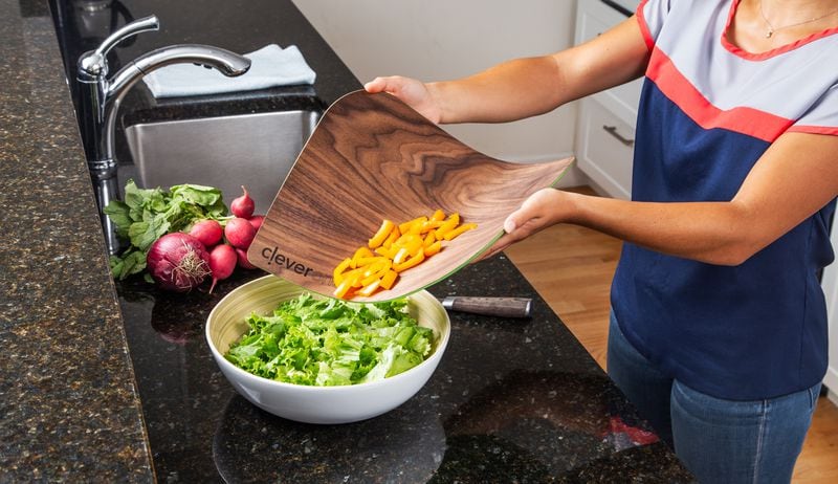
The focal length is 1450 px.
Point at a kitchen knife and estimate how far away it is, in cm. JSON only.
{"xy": [489, 306], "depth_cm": 181.2}
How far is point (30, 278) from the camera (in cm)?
133.8
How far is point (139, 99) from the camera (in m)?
2.45
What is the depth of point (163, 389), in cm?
167.0
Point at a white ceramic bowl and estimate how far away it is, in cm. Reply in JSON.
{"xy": [308, 395], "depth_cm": 154.3}
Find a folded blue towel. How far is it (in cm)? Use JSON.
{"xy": [215, 82], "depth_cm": 247.5}
